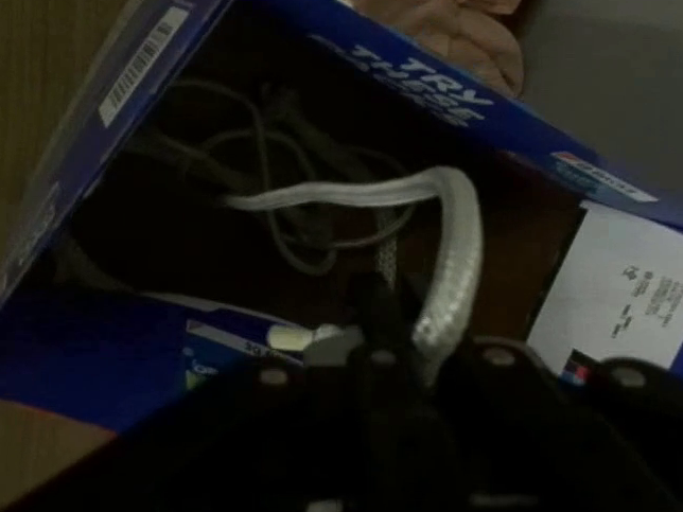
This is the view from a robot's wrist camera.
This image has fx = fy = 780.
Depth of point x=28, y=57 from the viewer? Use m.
0.412 meters
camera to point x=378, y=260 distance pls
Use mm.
524 millimeters
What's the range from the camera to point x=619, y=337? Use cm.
39.7 centimeters
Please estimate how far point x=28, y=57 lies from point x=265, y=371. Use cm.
35.7 centimeters
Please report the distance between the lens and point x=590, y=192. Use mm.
373 millimeters
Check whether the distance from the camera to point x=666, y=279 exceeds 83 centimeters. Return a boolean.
false
